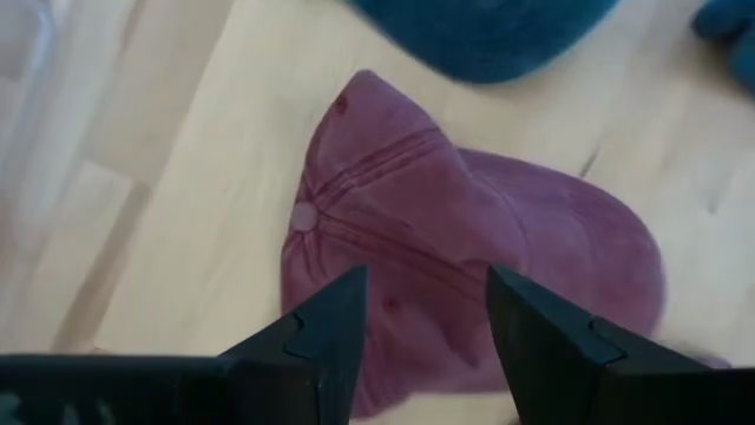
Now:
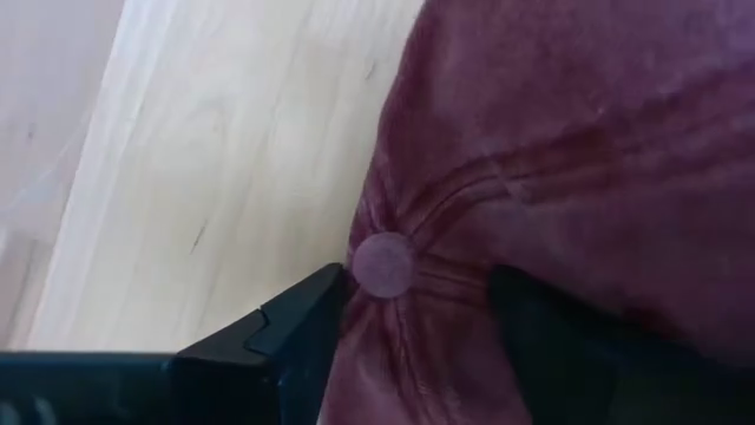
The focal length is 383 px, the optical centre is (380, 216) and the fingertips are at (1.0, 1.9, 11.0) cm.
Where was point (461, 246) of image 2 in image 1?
[341, 211]
